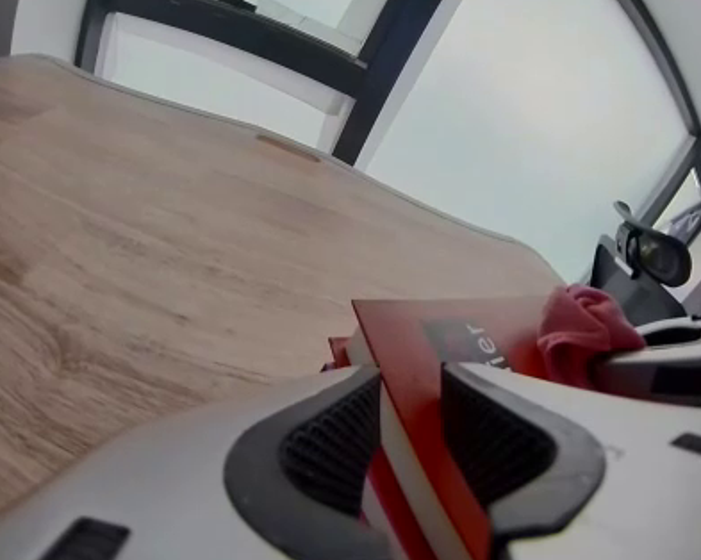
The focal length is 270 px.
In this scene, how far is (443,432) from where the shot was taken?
112 millimetres

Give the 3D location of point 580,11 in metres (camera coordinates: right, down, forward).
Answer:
(0.754, -0.912, 0.419)

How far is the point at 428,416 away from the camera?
4.12 inches

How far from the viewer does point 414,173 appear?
875 mm

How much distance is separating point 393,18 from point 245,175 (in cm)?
60.1

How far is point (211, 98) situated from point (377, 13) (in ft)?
1.813

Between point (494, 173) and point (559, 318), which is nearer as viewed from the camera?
point (559, 318)

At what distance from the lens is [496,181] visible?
2.887 ft

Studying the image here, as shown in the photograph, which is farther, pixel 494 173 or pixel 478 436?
pixel 494 173

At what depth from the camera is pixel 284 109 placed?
0.716 meters

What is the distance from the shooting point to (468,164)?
0.843 meters

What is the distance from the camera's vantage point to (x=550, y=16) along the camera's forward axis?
0.462 meters

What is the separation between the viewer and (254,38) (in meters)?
0.553

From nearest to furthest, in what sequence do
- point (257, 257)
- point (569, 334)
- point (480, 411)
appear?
point (480, 411)
point (569, 334)
point (257, 257)

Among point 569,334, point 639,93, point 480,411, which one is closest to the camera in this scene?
point 480,411

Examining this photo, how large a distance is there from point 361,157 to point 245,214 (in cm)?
67.7

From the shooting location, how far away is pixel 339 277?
0.823ft

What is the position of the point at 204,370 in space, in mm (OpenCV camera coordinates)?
(-83, 52, 148)

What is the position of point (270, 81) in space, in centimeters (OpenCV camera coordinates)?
(-25.9, -56.0, 65.6)

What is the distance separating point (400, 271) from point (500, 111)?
82.5 centimetres

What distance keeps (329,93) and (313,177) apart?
1.582 ft

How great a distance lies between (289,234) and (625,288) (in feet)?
3.445

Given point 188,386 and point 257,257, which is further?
point 257,257
